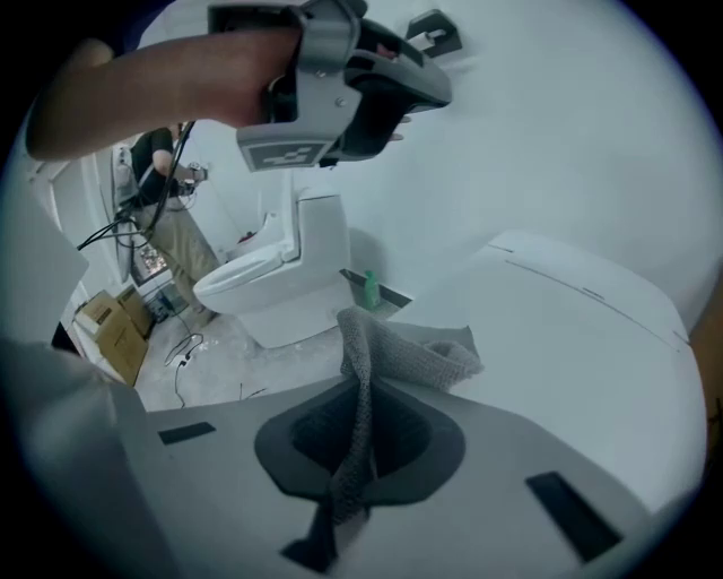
distance camera to pixel (504,276) (mm): 194
pixel (401,174) camera range (mm): 579
pixel (272,186) or pixel (425,259) farther away: pixel (272,186)
excess range of pixel (266,283) relative to pixel (516,225) (mm): 286
measured depth of pixel (310,182) (mm): 1142
